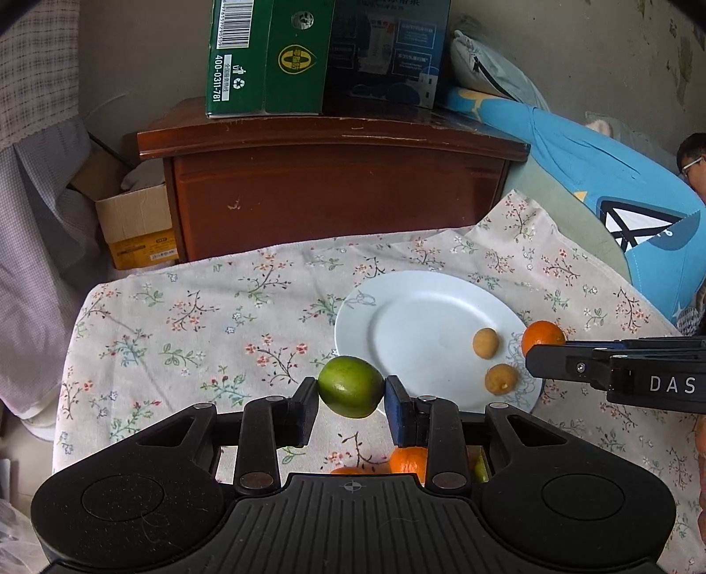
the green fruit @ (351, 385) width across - 29 millimetres
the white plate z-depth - 323 millimetres
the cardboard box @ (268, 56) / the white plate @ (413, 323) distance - 297 millimetres
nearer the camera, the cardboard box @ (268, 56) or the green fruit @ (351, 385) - The green fruit
